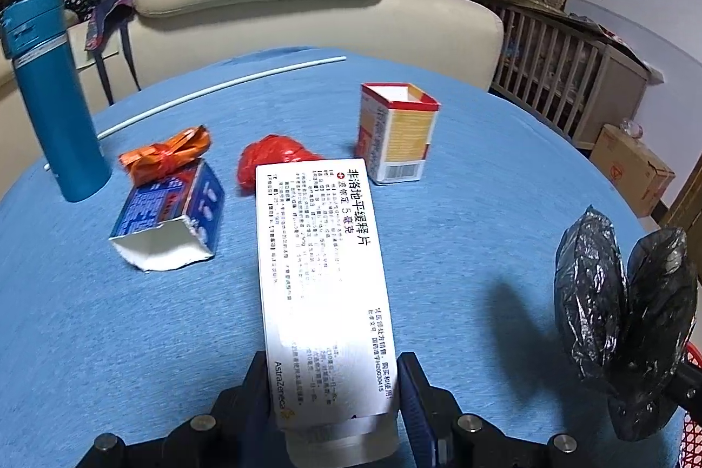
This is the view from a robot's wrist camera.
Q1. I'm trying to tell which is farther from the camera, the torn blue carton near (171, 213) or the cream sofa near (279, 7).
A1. The more distant is the cream sofa.

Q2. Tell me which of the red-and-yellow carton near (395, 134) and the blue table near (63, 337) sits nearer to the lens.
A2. Looks like the blue table.

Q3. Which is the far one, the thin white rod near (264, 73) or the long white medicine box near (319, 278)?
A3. The thin white rod is further.

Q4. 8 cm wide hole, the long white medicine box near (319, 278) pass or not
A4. yes

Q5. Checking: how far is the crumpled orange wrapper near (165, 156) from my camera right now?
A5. Depth: 20.5 cm.

